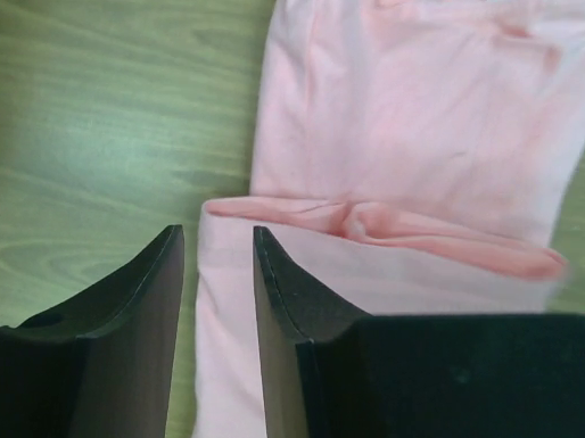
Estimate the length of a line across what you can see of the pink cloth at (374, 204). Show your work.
Physical size ≈ 21.4 cm
Edges: (252, 180), (548, 240)
Size in the image = √((548 - 252)² + (240 - 180)²) = 302 px
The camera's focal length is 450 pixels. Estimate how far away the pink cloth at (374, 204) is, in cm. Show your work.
Distance = focal length × physical size / size in the image = 450 × 21.4 / 302 = 31.9 cm
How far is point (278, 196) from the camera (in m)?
0.300
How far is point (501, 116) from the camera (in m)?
0.306
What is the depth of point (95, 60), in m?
0.294
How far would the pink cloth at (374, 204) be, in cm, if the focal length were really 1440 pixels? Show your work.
Distance = focal length × physical size / size in the image = 1440 × 21.4 / 302 = 102.0 cm
